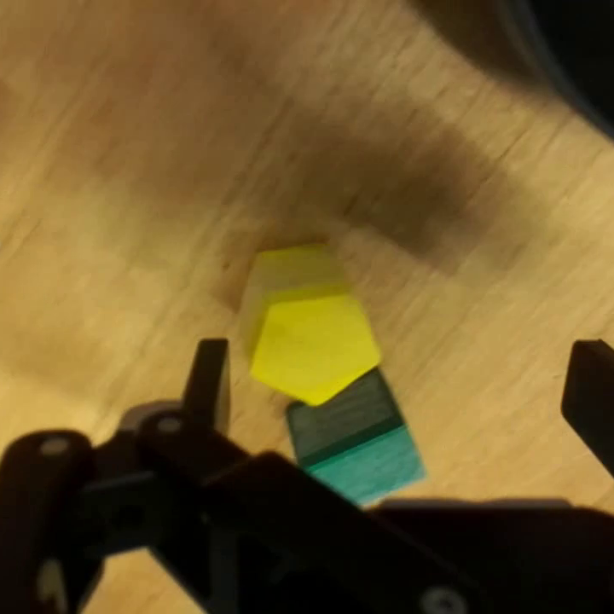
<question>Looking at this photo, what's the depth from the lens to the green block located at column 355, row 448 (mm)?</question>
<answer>Approximately 210 mm.</answer>
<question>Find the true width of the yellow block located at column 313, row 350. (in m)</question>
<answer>Approximately 0.036 m.</answer>
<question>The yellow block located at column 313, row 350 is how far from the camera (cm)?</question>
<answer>Approximately 18.4 cm.</answer>
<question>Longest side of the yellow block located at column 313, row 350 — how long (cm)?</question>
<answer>Approximately 5.1 cm.</answer>
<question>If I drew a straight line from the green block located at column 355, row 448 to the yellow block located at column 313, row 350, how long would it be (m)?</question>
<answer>Approximately 0.046 m.</answer>
